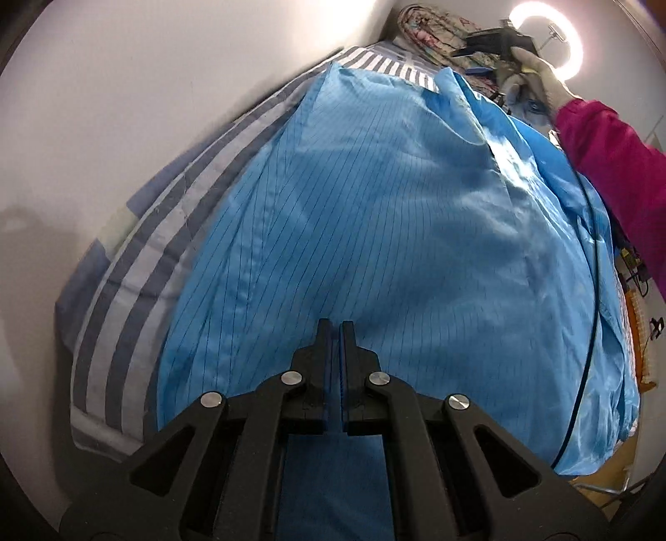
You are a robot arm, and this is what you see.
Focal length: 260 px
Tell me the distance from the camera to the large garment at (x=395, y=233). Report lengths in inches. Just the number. 6.1
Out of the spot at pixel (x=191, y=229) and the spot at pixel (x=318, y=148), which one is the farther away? spot at pixel (x=318, y=148)
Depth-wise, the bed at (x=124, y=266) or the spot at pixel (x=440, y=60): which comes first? bed at (x=124, y=266)
